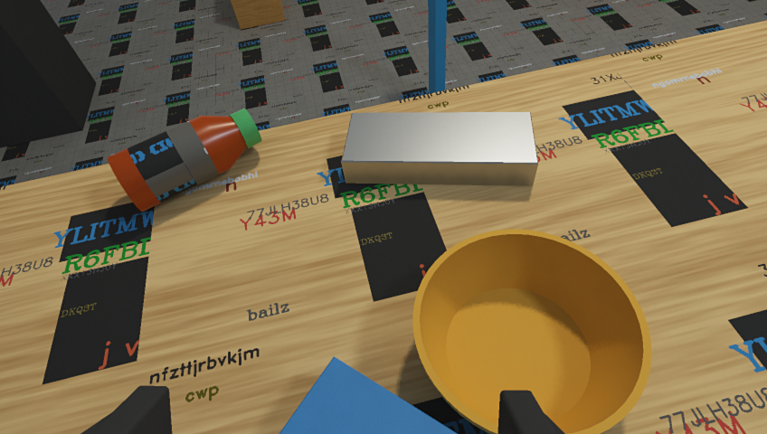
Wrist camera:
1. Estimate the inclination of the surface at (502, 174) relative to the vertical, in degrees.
roughly 0°
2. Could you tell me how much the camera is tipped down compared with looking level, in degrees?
roughly 51°
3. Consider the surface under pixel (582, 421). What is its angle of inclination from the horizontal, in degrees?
roughly 67°
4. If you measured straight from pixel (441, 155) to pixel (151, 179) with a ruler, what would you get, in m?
roughly 0.213 m
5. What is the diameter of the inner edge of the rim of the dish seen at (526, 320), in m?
roughly 0.110 m
